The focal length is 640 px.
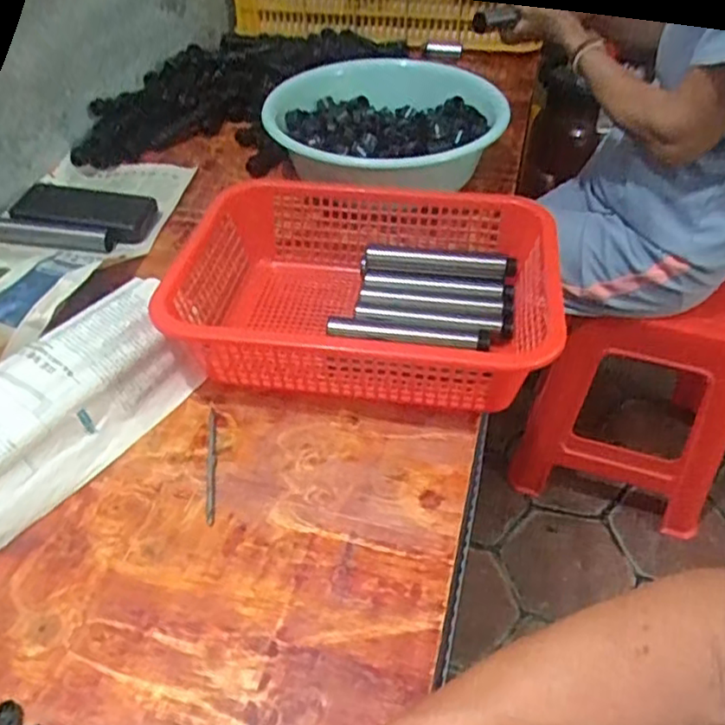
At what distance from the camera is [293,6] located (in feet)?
3.947

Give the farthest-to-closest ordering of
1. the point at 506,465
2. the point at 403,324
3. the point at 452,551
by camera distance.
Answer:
the point at 506,465 > the point at 403,324 > the point at 452,551

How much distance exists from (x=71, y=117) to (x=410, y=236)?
1.663 ft

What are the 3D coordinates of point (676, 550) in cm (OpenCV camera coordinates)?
(58.8, 35.2, 120.7)

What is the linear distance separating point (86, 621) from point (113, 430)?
155mm

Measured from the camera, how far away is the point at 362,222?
678 mm

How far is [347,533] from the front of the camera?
47.8 centimetres

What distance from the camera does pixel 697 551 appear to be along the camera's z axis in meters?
1.199

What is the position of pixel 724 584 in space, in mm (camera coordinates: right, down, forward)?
(183, 112, 326)

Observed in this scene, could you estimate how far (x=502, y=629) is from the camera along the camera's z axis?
106.1 centimetres

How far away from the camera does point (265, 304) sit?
0.661 metres

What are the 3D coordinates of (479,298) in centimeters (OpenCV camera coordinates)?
(11.6, -6.4, 63.6)

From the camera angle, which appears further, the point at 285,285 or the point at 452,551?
the point at 285,285

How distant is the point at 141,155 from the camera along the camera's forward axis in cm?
91.0

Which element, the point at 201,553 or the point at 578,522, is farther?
the point at 578,522

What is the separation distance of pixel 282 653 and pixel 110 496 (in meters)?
0.189

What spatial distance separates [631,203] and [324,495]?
24.21 inches

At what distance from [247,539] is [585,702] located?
0.829 feet

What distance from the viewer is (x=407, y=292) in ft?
2.098

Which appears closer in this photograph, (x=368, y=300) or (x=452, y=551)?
(x=452, y=551)

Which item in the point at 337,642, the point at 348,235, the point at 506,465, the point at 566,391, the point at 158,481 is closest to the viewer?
the point at 337,642

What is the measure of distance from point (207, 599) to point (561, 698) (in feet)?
0.784

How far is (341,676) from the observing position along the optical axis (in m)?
0.405
